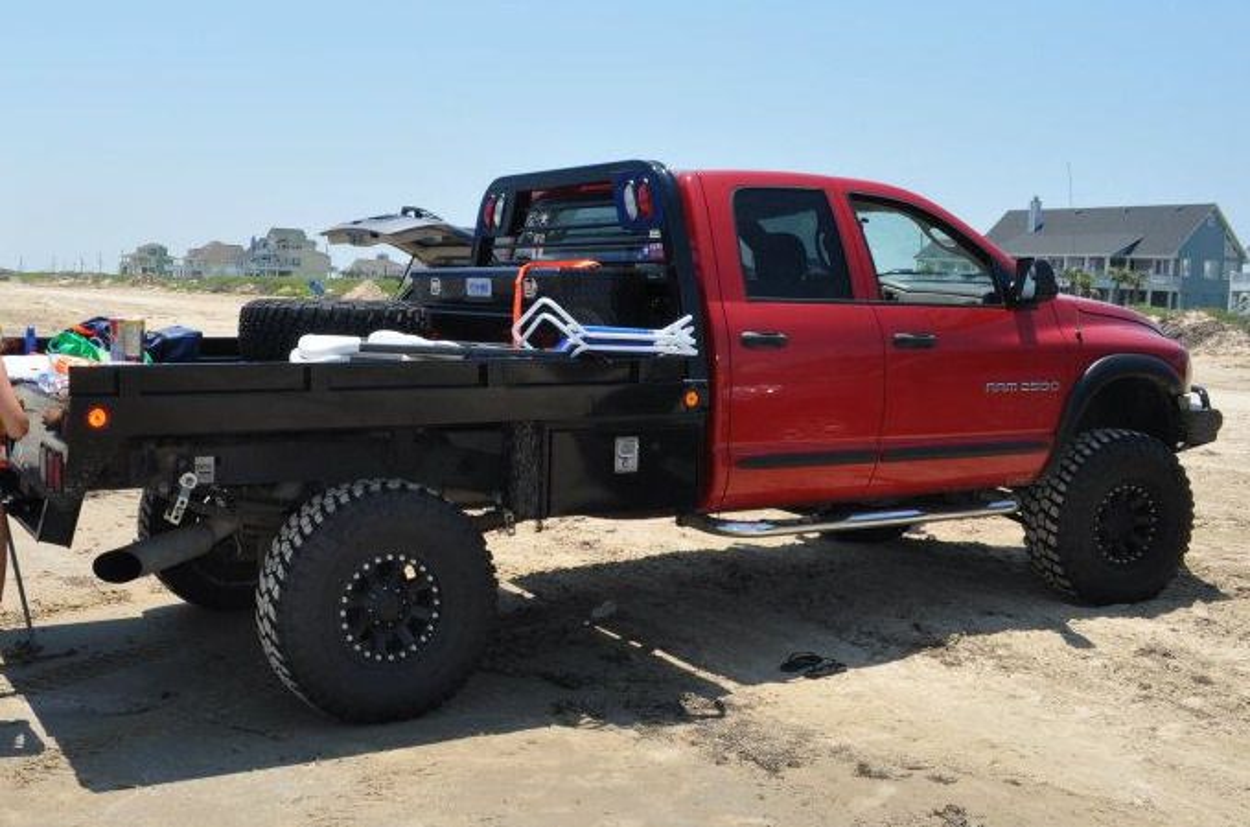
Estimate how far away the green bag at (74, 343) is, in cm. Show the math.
Opposite edges: (48, 343), (109, 354)
Real span: about 25.0 cm
Span in pixels = sqrt((109 - 48)^2 + (354 - 343)^2) = 62 px
Focal length: about 1370 px
Depth = focal length * real span / span in pixels = 1370 * 25.0 / 62 = 552.4 cm
